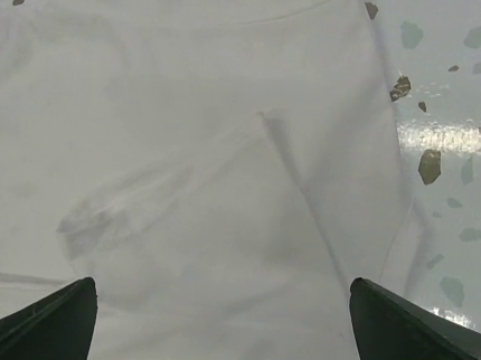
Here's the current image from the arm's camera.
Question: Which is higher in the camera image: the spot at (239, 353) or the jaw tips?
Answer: In the camera image, the jaw tips appear higher than the spot at (239, 353).

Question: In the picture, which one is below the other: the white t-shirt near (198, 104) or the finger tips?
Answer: The finger tips appear below the white t-shirt near (198, 104) in the picture.

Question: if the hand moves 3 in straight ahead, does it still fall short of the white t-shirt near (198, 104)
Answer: Yes

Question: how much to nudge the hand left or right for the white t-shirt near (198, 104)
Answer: Probably 1.6 cm to the left.

